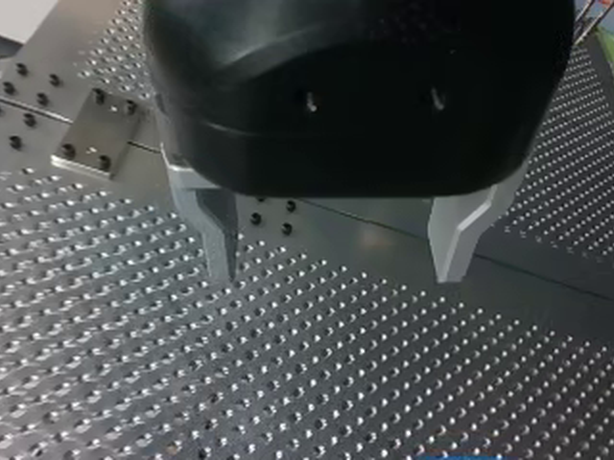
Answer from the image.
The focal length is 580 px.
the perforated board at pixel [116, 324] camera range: 415 mm
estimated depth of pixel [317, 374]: 448 mm
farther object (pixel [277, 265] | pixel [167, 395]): Pixel [277, 265]
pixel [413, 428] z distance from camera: 450 mm
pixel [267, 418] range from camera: 411 mm
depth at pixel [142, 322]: 424 mm
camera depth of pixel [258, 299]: 472 mm
